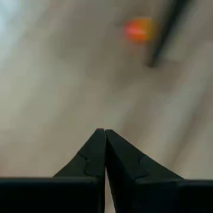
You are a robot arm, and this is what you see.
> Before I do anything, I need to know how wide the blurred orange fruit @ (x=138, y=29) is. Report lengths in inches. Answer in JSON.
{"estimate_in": 1.7}
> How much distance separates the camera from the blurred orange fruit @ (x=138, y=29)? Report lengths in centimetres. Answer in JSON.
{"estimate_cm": 26.3}
